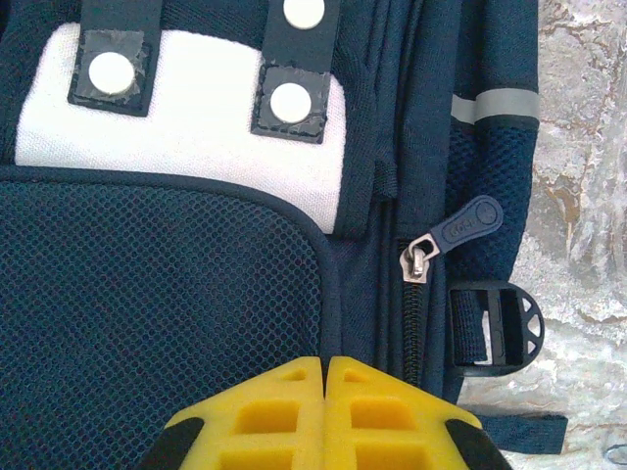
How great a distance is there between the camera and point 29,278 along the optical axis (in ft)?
0.442

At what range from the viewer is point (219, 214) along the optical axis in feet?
0.463

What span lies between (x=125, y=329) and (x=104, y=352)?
0.011 m

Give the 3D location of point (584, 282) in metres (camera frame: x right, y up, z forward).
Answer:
(0.175, -0.030, 0.244)

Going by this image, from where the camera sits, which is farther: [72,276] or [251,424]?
[72,276]

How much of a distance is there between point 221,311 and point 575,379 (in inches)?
9.58

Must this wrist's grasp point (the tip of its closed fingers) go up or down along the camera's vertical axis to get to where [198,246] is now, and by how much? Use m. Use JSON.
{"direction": "up", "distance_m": 0.031}

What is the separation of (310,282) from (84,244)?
0.082 metres

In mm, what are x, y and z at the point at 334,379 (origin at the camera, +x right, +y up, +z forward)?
(5, -29, 78)

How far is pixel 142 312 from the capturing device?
0.135 metres

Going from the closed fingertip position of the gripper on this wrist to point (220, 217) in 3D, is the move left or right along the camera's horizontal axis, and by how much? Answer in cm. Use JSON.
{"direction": "left", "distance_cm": 3.5}

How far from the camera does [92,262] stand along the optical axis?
0.136 metres

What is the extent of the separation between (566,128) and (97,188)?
0.840ft

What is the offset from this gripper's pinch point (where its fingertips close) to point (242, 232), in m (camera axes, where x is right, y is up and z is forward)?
(-0.027, 0.035, 0.047)

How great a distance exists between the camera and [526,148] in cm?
18.3

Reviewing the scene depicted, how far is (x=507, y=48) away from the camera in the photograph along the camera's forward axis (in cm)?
18.7

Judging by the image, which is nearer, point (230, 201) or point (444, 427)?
point (444, 427)

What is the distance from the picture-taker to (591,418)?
0.254 meters

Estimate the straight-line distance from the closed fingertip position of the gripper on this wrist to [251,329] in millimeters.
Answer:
46

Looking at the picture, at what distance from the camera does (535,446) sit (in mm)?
245

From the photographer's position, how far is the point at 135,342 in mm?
133

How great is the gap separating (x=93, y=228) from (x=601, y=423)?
324 mm

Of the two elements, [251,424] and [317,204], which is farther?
[317,204]

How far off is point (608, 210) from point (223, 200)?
244 millimetres

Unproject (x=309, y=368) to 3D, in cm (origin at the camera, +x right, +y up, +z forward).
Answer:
(0.0, -2.9, 8.3)
